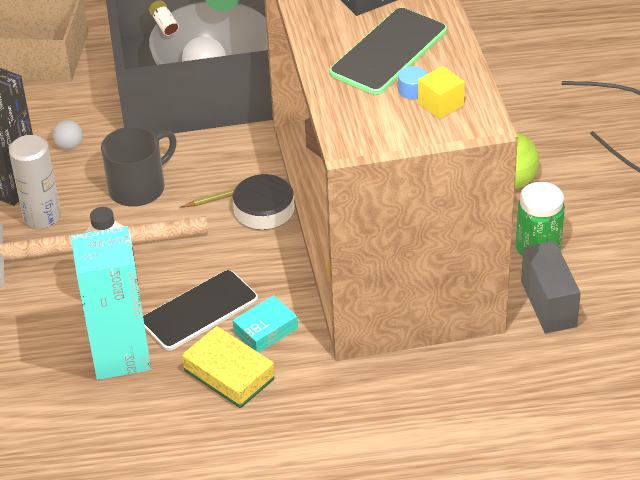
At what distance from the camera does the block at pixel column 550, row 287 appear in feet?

7.1 feet.

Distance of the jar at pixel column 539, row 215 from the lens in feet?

7.3 feet.

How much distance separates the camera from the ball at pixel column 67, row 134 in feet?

8.1 feet.

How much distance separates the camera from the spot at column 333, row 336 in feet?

7.1 feet.

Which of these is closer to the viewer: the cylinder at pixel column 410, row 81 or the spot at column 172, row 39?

The cylinder at pixel column 410, row 81.

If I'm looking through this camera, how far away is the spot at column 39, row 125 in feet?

8.3 feet.

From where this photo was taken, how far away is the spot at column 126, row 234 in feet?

6.8 feet.

